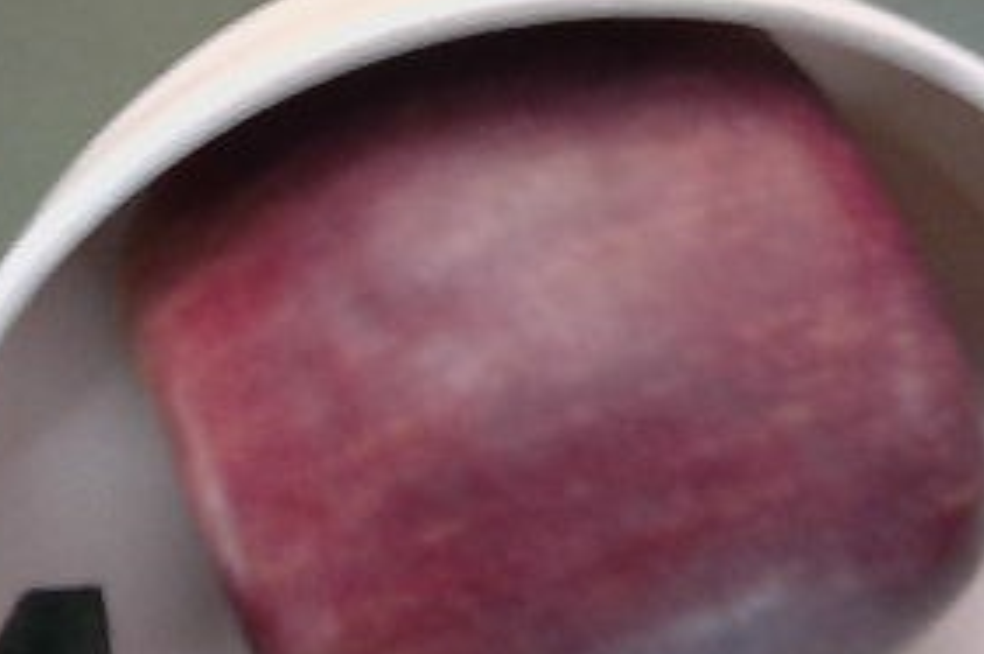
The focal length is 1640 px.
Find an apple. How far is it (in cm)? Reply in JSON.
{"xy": [558, 375], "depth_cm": 13.8}
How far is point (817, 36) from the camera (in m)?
0.160
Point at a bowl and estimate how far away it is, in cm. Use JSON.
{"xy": [36, 480], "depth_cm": 16.9}
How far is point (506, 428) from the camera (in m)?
0.138
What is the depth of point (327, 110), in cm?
14.7
